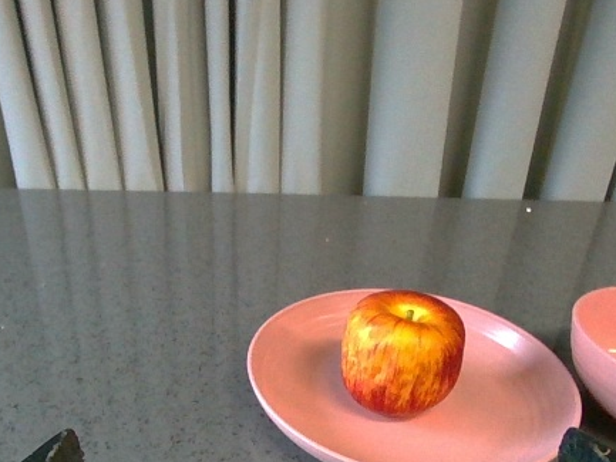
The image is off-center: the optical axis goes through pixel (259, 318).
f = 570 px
**Question:** Express the apple's location in a fingertip-centered frame whose axes match the camera (x right, y down, z forward). Units: cm.
**Answer:** [6.7, -0.4, 19.8]

